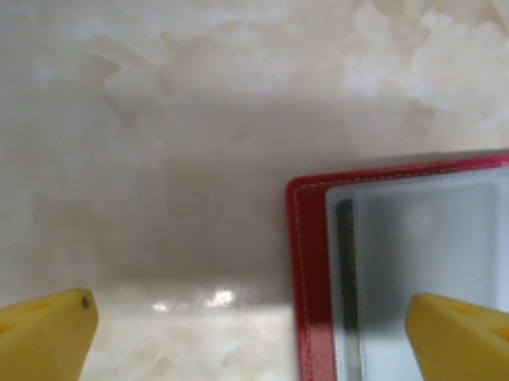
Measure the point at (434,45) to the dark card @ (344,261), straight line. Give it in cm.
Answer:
The direct distance between the point at (434,45) and the dark card @ (344,261) works out to 7.8cm.
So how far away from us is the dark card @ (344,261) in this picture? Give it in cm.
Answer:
The distance between the lens and the dark card @ (344,261) is 10.6cm.
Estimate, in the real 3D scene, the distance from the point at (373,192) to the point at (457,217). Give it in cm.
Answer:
The Euclidean distance from the point at (373,192) to the point at (457,217) measures 3.4cm.
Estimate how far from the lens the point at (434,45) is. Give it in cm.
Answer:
The camera depth at the point at (434,45) is 10.3cm.
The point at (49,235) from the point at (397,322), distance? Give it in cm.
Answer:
Taking depth into account, the point at (49,235) and the point at (397,322) are 12.7cm apart.
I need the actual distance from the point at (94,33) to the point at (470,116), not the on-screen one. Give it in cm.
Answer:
The estimated distance from the point at (470,116) to the point at (94,33) is 12.9cm.
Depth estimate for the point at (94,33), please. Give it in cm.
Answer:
The z-distance from the camera to the point at (94,33) is 9.9cm.
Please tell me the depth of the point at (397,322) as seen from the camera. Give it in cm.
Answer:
Seen from the camera, the point at (397,322) lies at a depth of 11.1cm.
